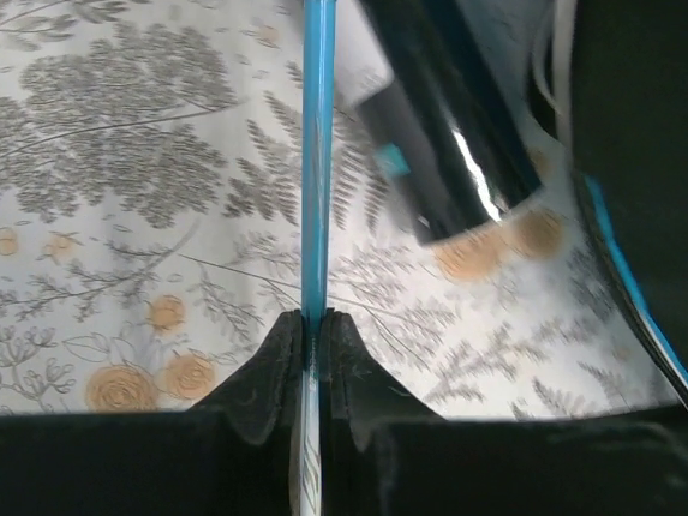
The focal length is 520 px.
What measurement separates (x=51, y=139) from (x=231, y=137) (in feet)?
0.312

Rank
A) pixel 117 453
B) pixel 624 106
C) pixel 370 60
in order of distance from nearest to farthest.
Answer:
pixel 117 453 → pixel 370 60 → pixel 624 106

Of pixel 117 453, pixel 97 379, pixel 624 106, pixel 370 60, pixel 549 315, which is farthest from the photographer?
pixel 549 315

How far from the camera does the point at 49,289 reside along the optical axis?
0.910ft

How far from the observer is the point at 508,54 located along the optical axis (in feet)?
0.934

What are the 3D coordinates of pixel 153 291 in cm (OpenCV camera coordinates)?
(-10.6, 1.8, 28.3)

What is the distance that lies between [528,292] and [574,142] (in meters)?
0.092

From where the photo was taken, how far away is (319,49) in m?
0.116

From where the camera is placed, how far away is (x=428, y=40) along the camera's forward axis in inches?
8.80

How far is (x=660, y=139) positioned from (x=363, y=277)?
16.8cm

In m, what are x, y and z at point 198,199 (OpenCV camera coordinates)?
(-0.079, -0.032, 0.279)

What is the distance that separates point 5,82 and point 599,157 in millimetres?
305

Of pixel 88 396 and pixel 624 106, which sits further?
pixel 88 396

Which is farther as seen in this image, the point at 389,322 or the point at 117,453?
the point at 389,322

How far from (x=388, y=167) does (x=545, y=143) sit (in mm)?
109

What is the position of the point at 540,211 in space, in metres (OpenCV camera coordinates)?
(0.113, -0.027, 0.299)

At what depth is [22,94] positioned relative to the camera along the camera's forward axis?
26.3cm

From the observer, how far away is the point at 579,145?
25.4 centimetres

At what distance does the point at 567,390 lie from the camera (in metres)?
0.316

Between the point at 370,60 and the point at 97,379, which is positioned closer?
the point at 370,60

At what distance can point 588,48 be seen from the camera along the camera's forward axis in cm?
25.7

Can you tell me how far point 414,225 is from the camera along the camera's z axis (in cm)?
25.0

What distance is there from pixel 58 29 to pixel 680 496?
0.314 m
